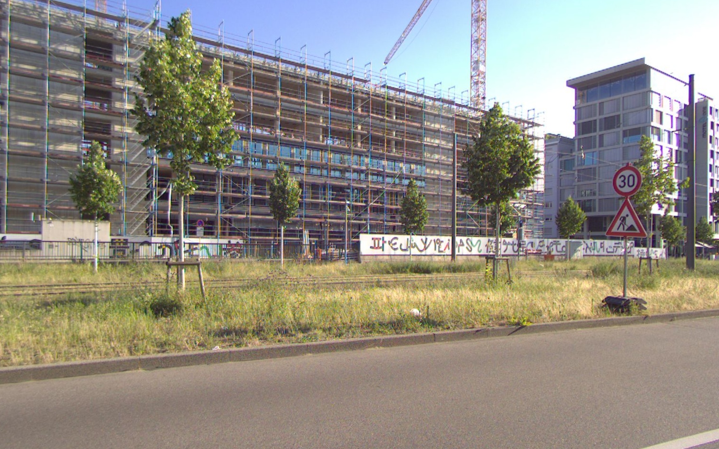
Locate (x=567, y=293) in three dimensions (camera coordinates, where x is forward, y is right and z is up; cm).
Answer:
(1120, 480, -155)

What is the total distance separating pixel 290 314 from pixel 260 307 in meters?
0.66

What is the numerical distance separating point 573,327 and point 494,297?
3.17m

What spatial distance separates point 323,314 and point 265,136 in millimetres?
43089

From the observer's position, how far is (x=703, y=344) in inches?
281

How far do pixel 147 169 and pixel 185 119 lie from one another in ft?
132

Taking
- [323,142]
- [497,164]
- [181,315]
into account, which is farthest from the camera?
[323,142]

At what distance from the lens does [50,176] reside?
35.8 metres

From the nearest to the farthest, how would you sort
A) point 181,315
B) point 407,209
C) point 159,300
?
point 181,315 < point 159,300 < point 407,209

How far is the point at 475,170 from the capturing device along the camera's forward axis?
48.8 feet

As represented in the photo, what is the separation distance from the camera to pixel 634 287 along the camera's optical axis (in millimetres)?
12751

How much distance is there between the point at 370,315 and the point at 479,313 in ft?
6.18

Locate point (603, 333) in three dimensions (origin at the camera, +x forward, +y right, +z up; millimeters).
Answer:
(7684, 3844, -1666)

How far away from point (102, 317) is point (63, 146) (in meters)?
37.5

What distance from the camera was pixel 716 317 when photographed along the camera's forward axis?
381 inches

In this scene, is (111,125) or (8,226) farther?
(111,125)

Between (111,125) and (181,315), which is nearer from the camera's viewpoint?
(181,315)

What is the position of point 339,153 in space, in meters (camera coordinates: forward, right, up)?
(54.81, -2.38, 7.91)

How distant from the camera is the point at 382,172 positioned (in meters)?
56.3

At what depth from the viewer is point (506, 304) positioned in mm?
9654

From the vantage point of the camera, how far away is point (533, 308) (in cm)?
896

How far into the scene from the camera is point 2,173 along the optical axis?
33849 mm
